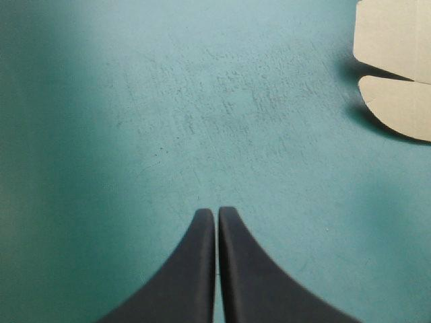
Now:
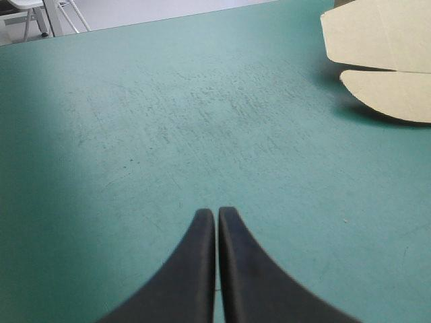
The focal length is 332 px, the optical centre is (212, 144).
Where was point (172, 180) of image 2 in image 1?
[194, 173]
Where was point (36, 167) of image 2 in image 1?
[83, 146]
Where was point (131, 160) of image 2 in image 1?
[161, 148]
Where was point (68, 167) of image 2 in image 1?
[109, 149]
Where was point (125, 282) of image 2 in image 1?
[154, 259]
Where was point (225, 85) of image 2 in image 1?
[250, 70]
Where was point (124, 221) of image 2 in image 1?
[154, 207]
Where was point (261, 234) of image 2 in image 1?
[259, 233]
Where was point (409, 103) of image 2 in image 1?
[415, 118]
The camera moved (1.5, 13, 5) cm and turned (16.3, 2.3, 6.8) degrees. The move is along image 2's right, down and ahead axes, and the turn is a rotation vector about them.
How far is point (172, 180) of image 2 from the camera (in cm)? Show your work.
Same point in image 1: (194, 173)
Lens distortion: small
Without the rotation = (194, 173) rotated by (-16.3, -2.3, -6.8) degrees = (189, 276)
Disparity in y = 276 - 180 = 96 px
Pixels from centre = 276 - 144 = 132 px
Depth = (focal length * move down - pixels from centre * move ahead) / disparity = (332 * 13 - 132 * 5) / 96 = (4316 - 660) / 96 = 3656 / 96 = 38.1 cm
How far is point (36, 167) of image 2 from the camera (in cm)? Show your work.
Same point in image 1: (83, 146)
Lens distortion: small
Without the rotation = (83, 146) rotated by (-16.3, -2.3, -6.8) degrees = (67, 262)
Disparity in y = 262 - 167 = 95 px
Pixels from centre = 262 - 144 = 118 px
Depth = (focal length * move down - pixels from centre * move ahead) / disparity = (332 * 13 - 118 * 5) / 95 = (4316 - 590) / 95 = 3726 / 95 = 39.2 cm
